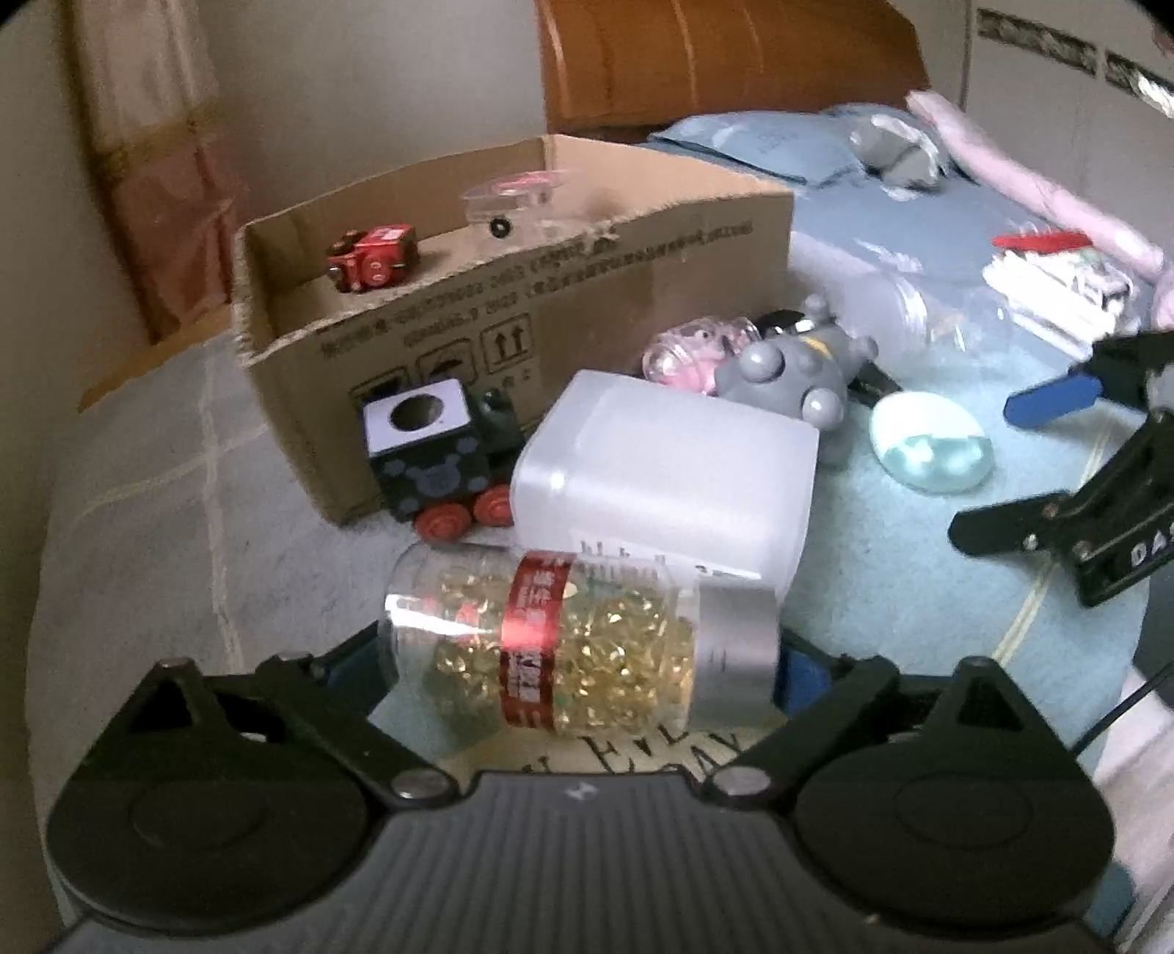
Input: In the OpenGL convention, where the camera looks down the negative z axis, which object has a z value nearer to zero, the bottle seen at (560, 643) or the red toy car?
Output: the bottle
Input: Applying a synthetic depth-of-field filter focused right near the lens, which would lose less detail, the red toy car or the bottle seen at (560, 643)?
Output: the bottle
Input: Suppose the red toy car leans over sideways onto the bottle seen at (560, 643). Which side of the red toy car should be propped, left or right, camera's view?
Output: right
Input: When adding a border on one side to centre the red toy car, which side gets the border, left or right?
Output: left
